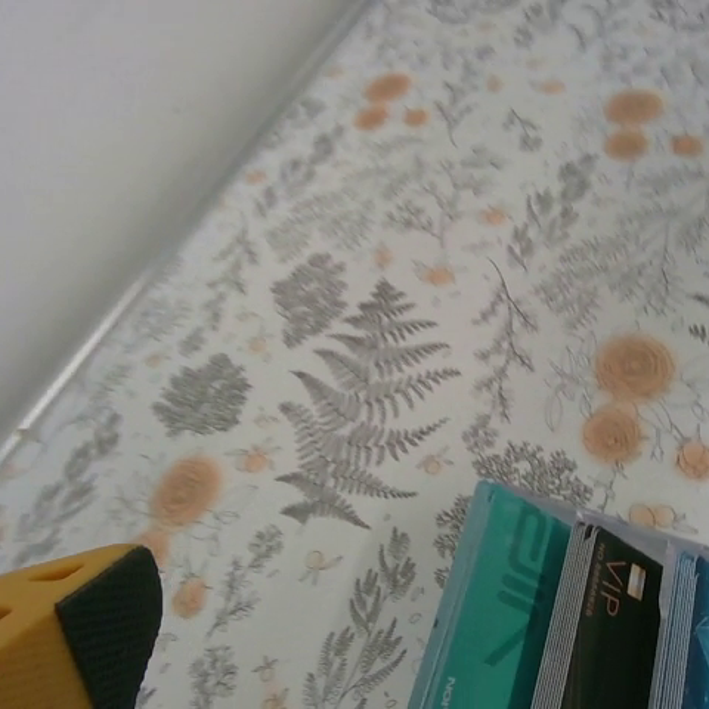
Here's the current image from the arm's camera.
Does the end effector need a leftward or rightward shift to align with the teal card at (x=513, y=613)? right
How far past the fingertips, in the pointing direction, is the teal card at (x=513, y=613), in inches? 2.9 in
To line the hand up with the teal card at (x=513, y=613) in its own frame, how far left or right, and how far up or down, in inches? right 1.1 in; down 3.8 in
